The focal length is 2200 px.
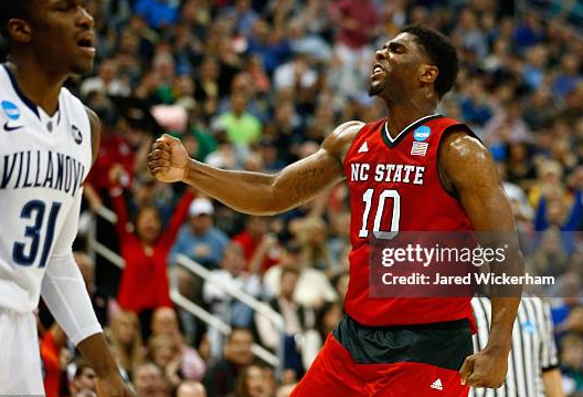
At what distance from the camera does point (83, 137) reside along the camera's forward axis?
337 inches

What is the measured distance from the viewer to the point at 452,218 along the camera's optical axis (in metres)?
9.63

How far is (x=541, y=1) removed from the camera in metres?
40.6

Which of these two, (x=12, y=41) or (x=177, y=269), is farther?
(x=177, y=269)

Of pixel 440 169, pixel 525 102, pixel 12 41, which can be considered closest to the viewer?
pixel 12 41

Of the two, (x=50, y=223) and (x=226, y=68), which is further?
(x=226, y=68)

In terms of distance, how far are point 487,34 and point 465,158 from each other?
27440 mm

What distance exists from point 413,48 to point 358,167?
647 mm

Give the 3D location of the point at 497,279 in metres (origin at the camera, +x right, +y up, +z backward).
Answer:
(0.86, -0.34, -9.21)

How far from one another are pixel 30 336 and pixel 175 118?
559 inches

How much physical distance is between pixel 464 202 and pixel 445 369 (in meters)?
0.72

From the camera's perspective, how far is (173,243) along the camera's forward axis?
2017 centimetres

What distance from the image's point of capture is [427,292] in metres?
9.65

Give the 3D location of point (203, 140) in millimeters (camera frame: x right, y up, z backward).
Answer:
(-912, 597, -22880)

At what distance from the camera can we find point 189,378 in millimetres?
17295

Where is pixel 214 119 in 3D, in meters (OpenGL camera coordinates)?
(-0.90, 0.92, -25.91)

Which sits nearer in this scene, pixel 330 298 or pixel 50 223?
pixel 50 223

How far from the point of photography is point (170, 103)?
22881mm

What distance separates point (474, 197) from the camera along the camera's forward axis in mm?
9330

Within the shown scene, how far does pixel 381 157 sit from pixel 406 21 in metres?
25.7

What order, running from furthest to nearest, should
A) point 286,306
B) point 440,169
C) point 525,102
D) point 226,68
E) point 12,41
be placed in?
point 525,102, point 226,68, point 286,306, point 440,169, point 12,41

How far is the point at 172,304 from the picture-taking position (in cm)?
1970

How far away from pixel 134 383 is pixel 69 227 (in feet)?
28.4
